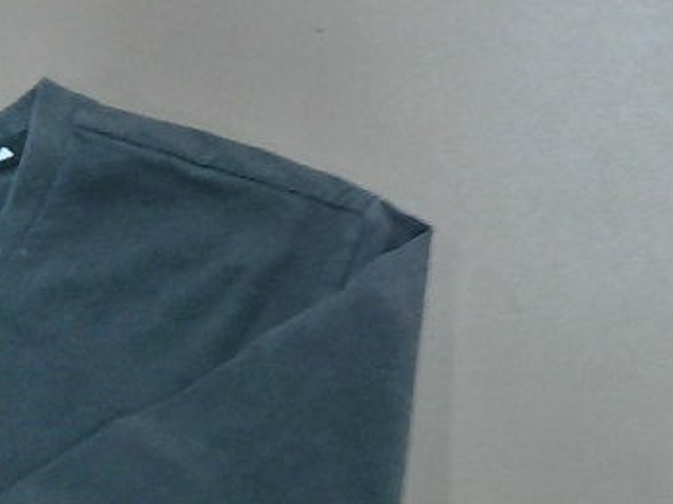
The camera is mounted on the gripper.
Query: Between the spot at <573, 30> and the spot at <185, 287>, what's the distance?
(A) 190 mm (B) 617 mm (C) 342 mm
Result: A
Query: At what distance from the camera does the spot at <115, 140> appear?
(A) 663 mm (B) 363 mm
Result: B
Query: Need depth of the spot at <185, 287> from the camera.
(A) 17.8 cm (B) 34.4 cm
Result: B
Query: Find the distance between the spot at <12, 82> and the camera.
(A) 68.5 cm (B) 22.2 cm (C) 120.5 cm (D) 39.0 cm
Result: D
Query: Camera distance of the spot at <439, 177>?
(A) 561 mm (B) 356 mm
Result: B
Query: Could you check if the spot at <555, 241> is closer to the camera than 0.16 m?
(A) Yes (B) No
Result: B
